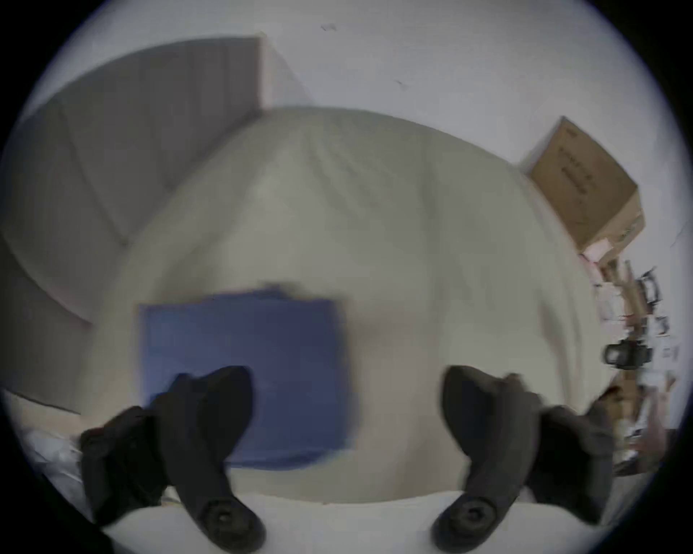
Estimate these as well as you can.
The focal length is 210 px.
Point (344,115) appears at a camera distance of 57.3cm.
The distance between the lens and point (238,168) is 33.3cm.
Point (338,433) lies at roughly 16.1cm from the camera.
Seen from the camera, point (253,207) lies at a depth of 28.6cm.
